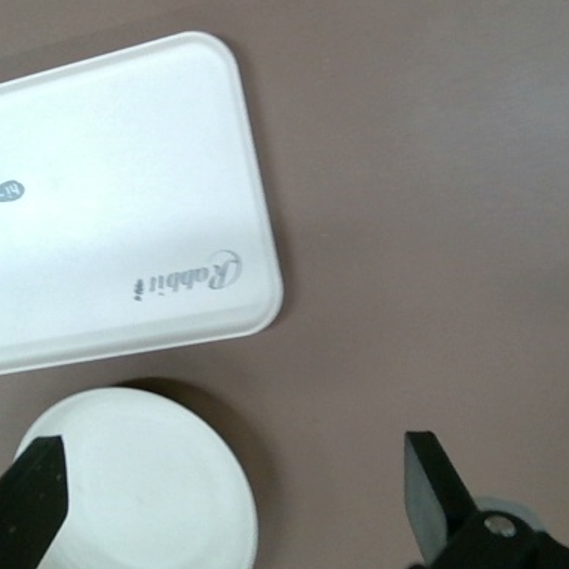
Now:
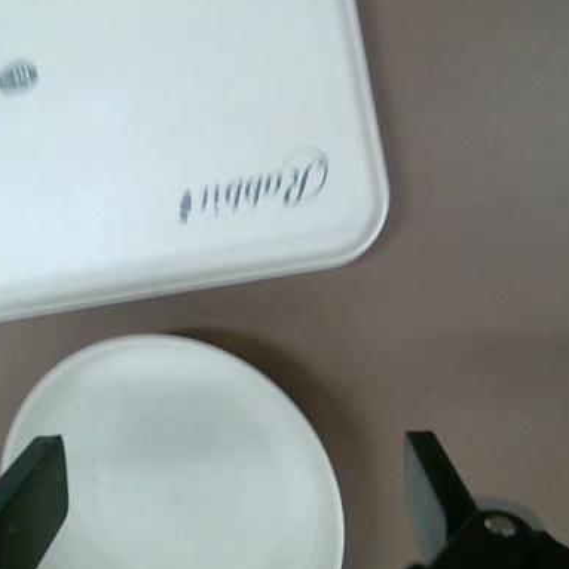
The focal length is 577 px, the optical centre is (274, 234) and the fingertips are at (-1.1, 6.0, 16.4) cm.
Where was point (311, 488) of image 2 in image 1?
[235, 491]
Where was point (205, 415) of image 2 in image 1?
[157, 442]
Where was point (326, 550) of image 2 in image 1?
[247, 534]
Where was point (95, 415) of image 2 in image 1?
[77, 443]
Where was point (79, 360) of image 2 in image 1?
[63, 404]
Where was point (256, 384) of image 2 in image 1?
[191, 421]
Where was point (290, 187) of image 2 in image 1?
[213, 278]
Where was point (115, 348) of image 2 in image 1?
[90, 395]
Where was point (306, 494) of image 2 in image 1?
[232, 495]
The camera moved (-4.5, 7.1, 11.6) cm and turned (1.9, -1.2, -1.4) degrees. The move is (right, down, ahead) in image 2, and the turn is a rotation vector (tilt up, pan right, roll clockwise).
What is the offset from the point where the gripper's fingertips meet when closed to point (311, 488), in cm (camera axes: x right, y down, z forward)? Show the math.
Match in image 1: (235, 491)
Lens distortion: small
Corrected for the turn = (235, 491) rotated by (-1.9, 1.2, 1.4) degrees = (240, 513)
Disparity in x = 240 - 311 = -71 px
Pixels from centre = 240 - 274 = -34 px
Depth = (focal length * move right - pixels from centre * move ahead) / disparity = (577 * (-4.5) - (-34) * 11.6) / (-71) = (-2596.5 - (-394.4)) / (-71) = -2202.1 / (-71) = 31.0 cm
Right of the camera = (x - centre x) * depth / focal length = (311 - 274) * 31.0 / 577 = 2.0 cm
Down from the camera = (y - centre y) * depth / focal length = (488 - 234) * 31.0 / 577 = 13.6 cm
From the fingertips = (right, down, depth) - fingertips = (2.0, 13.6, 31.0) - (-1.1, 6.0, 16.4) = (3.1, 7.6, 14.6) cm
Between the fingers? no
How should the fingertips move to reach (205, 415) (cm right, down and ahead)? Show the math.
Match in image 1: (157, 442)
Lens distortion: small
Corrected for the turn = (157, 442) rotated by (-1.9, 1.2, 1.4) degrees = (163, 460)
Disparity in y = 460 - 415 = 45 px
Pixels from centre = 460 - 234 = 226 px
Depth = (focal length * move down - pixels from centre * move ahead) / disparity = (577 * 7.1 - 226 * 11.6) / 45 = (4096.7 - 2621.6) / 45 = 1475.1 / 45 = 32.8 cm
Right of the camera = (x - centre x) * depth / focal length = (205 - 274) * 32.8 / 577 = -3.9 cm
Down from the camera = (y - centre y) * depth / focal length = (415 - 234) * 32.8 / 577 = 10.3 cm
From the fingertips = (right, down, depth) - fingertips = (-3.9, 10.3, 32.8) - (-1.1, 6.0, 16.4) = (-2.8, 4.3, 16.4) cm
Between the fingers? no
